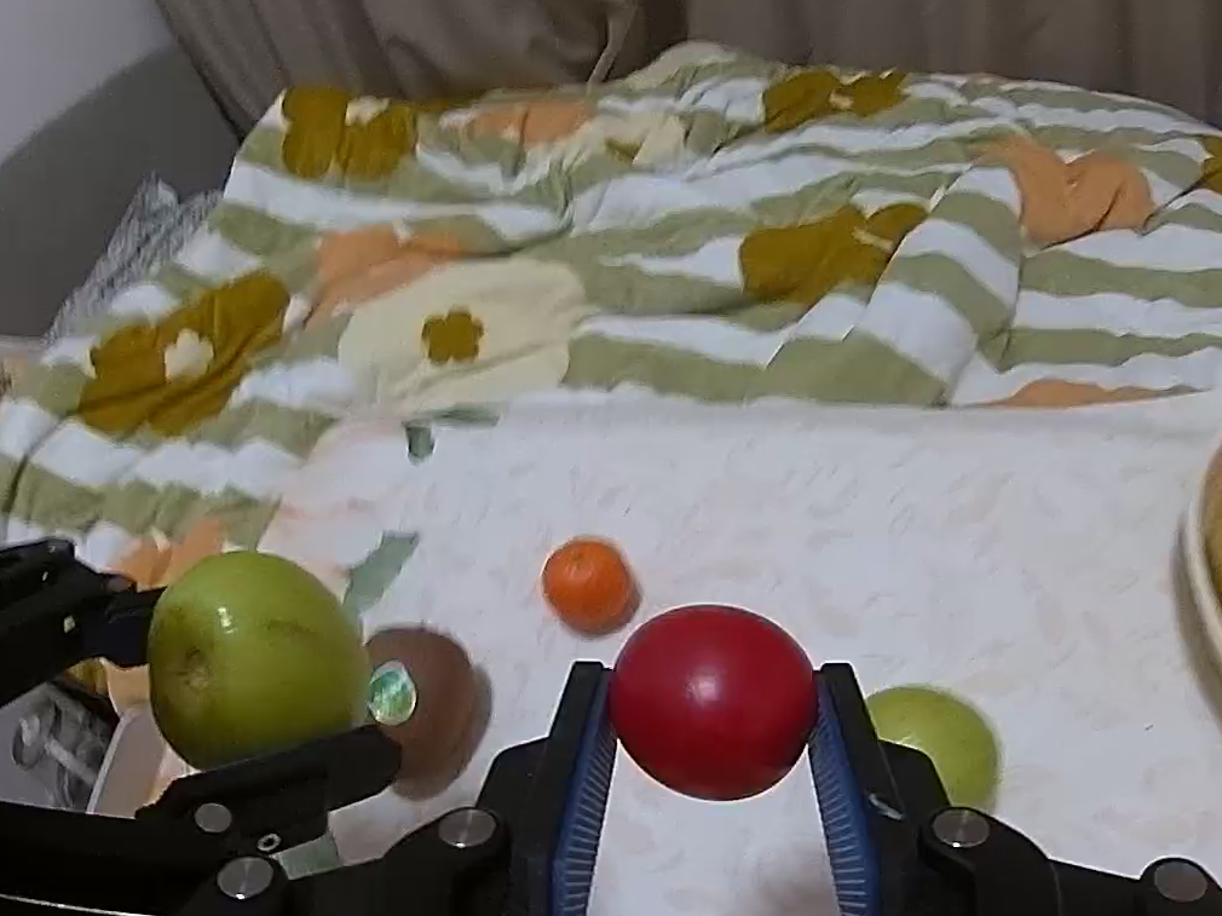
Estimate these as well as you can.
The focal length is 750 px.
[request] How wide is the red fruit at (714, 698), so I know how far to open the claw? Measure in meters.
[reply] 0.031 m.
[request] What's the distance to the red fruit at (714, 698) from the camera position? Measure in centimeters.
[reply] 10.4 cm.
